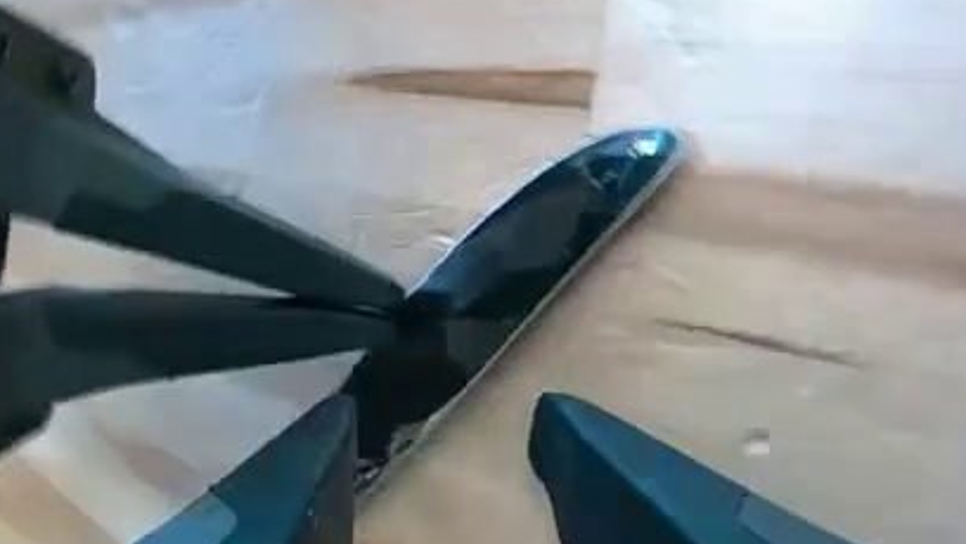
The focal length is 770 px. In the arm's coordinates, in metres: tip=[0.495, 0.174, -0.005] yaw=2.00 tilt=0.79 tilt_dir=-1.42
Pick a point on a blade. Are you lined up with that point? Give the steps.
Blade: at (510, 266)
Going straight down, the gripper lands at: (485, 422)
Error right in the picture ~ 0.004 m
Error up in the picture ~ 0.023 m
Picture right, in the arm's axes = (cos(yaw), sin(yaw)) = (cos(2.00), sin(2.00)) = (-0.416, 0.909)
Picture up, in the arm's axes = (-sin(yaw), cos(yaw)) = (-0.909, -0.416)
Move = error right * picture right + error up * picture up = 0.004 * (-0.416, 0.909) + 0.023 * (-0.909, -0.416) = (-0.023, -0.006) m
New position = tip + move = (0.495, 0.174) + (-0.023, -0.006) = (0.472, 0.168) m
Distance to move = sqrt((-0.023)**2 + (-0.006)**2) = 0.024 m
Lined up (within 0.02 m)? 0.024 >= 0.02, so no
